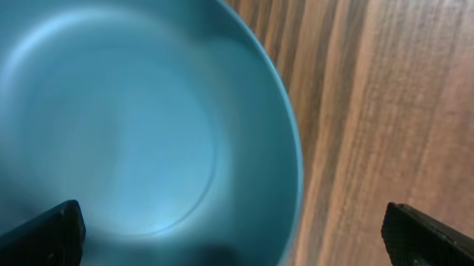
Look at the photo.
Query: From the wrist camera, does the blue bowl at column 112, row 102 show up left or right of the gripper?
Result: left
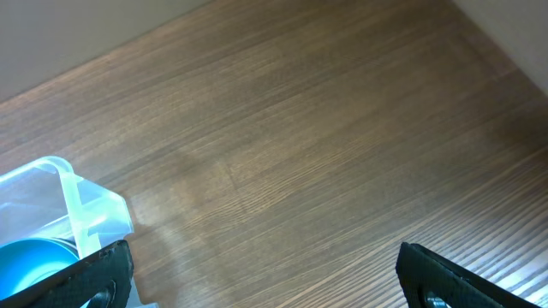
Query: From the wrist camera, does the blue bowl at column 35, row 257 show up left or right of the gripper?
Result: left
